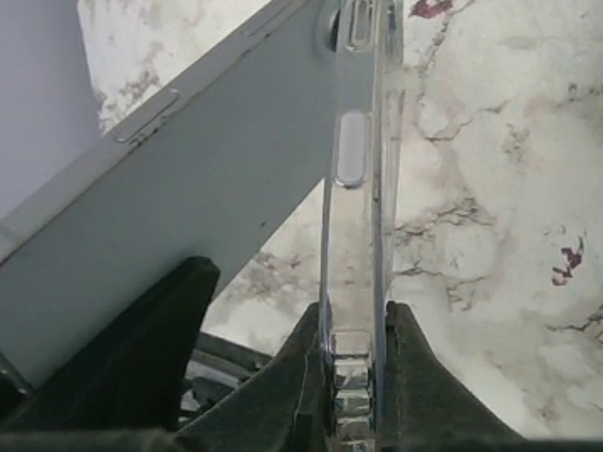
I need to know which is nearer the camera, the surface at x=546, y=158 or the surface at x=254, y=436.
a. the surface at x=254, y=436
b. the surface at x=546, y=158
a
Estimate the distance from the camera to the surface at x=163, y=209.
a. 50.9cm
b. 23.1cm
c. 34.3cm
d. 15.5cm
d
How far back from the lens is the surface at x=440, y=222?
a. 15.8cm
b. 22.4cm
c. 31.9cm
c
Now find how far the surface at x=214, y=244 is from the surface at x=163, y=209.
2.5cm
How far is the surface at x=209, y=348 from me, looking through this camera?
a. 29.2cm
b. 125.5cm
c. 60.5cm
c
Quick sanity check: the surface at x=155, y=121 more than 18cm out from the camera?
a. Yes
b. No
b
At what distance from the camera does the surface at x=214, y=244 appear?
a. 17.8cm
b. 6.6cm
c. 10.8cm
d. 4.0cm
a
